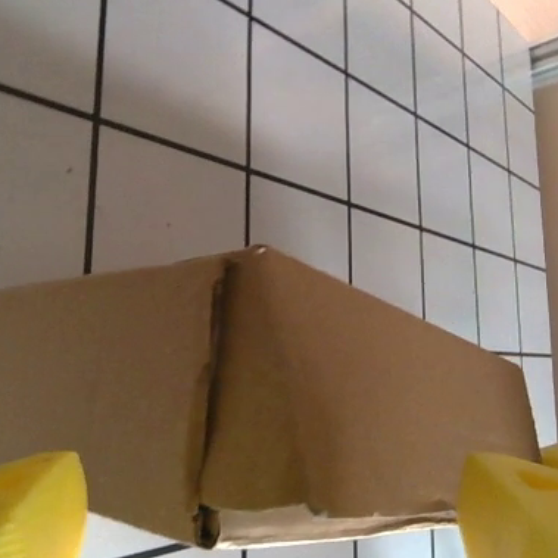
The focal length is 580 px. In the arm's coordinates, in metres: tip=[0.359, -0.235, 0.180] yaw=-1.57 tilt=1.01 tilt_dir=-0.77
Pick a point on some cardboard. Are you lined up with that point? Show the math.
Cardboard: at (242, 401)
Spot straight below the gripper: (223, 473)
Gap right in the image ≈ 0.003 m
Gap up in the image ≈ 0.012 m
Image right, in the arm's axes = (cos(yaw), sin(yaw)) = (cos(-1.57), sin(-1.57)) = (0.001, -1.000)
Image up, in the arm's axes = (-sin(yaw), cos(yaw)) = (1.000, 0.001)
Move = gap right * image right + gap up * image up = 0.003 * (0.001, -1.000) + 0.012 * (1.000, 0.001) = (0.012, -0.003) m
New position = tip + move = (0.359, -0.235) + (0.012, -0.003) = (0.371, -0.238) m
Distance to move = sqrt(0.012^2 + (-0.003)^2) = 0.012 m
Lined up (within 0.02 m)? 0.012 < 0.02, so yes
